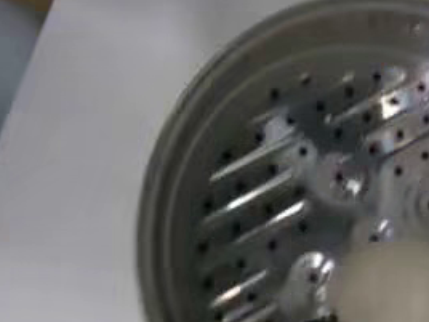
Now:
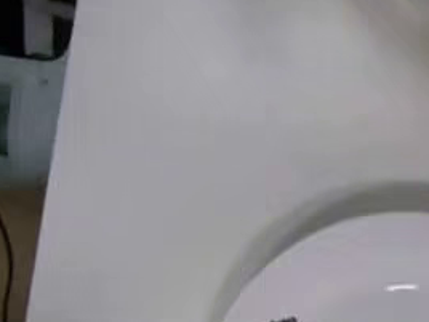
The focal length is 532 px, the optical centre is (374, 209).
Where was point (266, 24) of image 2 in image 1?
[123, 312]
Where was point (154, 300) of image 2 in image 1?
out of view
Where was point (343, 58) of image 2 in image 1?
out of view
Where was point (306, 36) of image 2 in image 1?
out of view
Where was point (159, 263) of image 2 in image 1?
out of view
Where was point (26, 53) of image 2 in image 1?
out of view
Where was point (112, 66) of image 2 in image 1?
out of view
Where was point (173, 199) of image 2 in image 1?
out of view
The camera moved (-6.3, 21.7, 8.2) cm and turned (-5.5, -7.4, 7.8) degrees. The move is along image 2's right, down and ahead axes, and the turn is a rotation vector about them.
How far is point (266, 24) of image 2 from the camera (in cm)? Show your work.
Same point in image 1: (123, 312)
Lens distortion: small
Corrected for the turn = (123, 312) rotated by (5.5, 7.4, -7.8) degrees = (217, 283)
Shift in y = 283 - 24 = 259 px
Pixels from centre = 283 - 209 = 74 px
Depth = (focal length * move down - pixels from centre * move ahead) / shift = (532 * 21.7 - 74 * 8.2) / 259 = (11544.4 - 606.8) / 259 = 10937.6 / 259 = 42.2 cm
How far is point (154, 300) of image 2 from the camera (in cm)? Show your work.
Same point in image 1: out of view, so can't triangulate
Depth ≈ 40.3 cm
